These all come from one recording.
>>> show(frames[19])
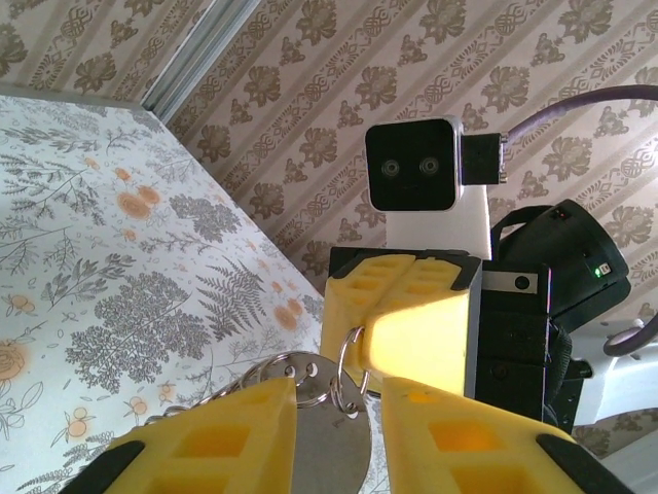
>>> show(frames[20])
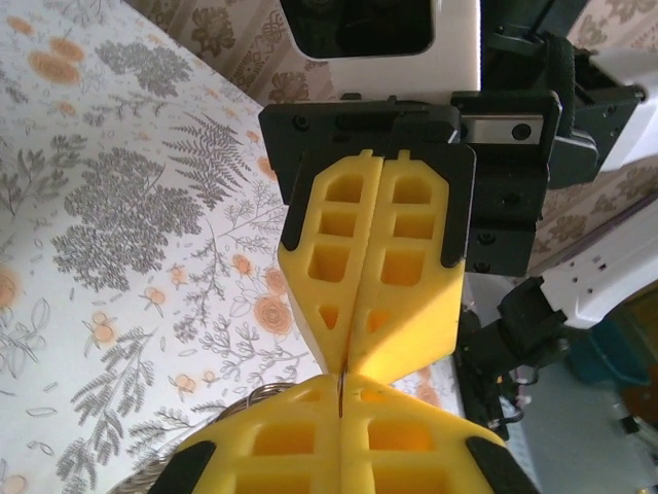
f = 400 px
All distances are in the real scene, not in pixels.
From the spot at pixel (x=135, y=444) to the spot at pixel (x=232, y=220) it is 0.223 m.
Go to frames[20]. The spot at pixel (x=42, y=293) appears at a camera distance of 0.249 m.
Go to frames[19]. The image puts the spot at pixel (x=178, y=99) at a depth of 0.711 m.
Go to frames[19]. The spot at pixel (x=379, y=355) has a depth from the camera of 0.112 m.
